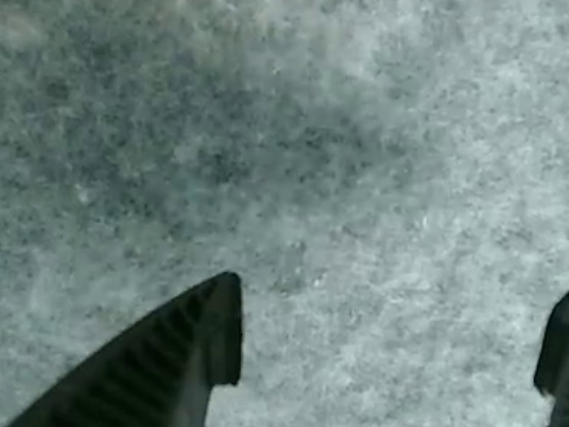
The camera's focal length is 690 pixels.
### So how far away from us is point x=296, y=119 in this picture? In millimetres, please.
161 mm

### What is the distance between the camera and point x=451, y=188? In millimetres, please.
162 mm

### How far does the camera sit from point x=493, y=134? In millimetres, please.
163 mm

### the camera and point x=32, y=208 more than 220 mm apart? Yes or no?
No

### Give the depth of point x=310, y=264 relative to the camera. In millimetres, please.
161 mm

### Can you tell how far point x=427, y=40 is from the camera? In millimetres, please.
162 mm

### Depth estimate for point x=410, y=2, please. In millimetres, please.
162 mm

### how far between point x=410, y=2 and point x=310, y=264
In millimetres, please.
67 mm

